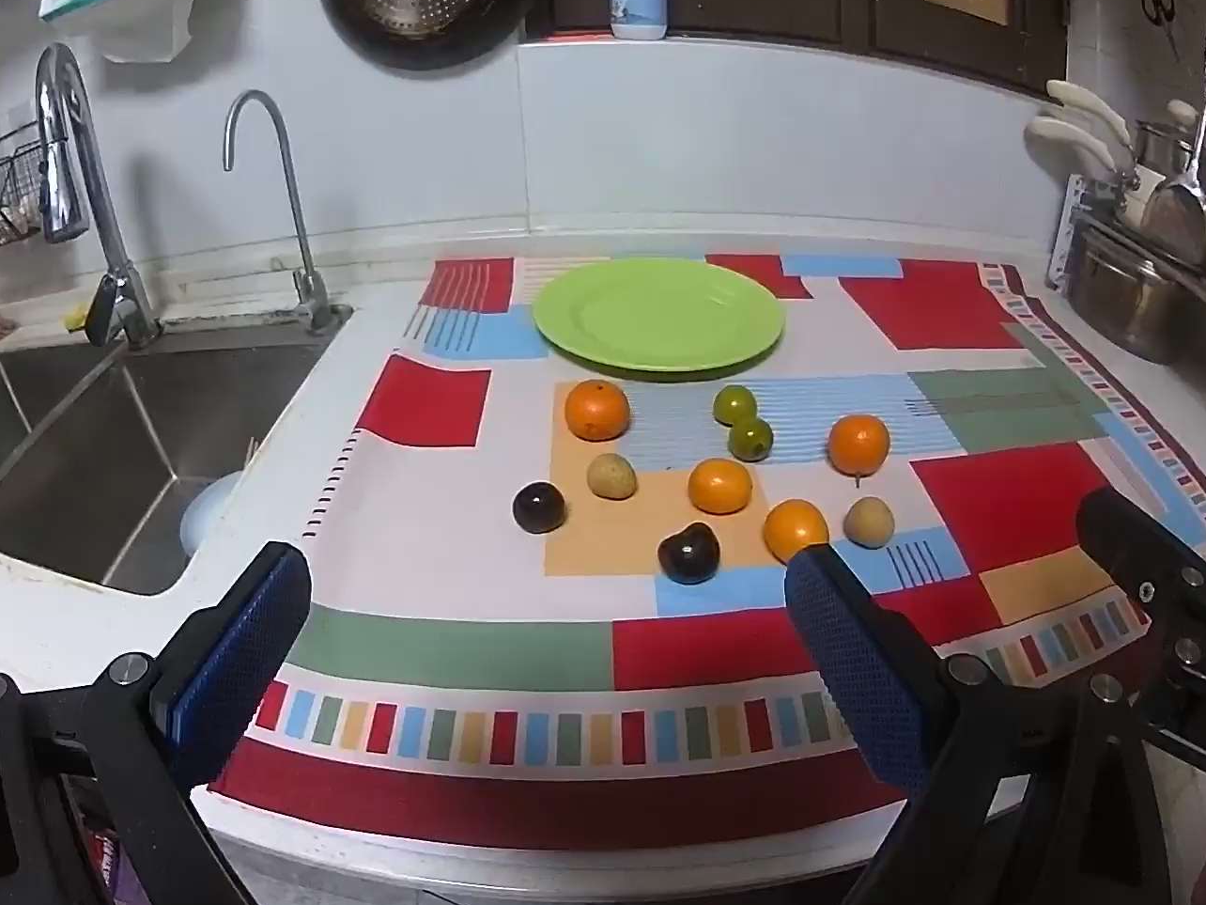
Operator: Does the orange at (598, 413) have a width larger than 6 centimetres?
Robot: nope
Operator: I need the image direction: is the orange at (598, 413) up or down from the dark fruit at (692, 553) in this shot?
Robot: up
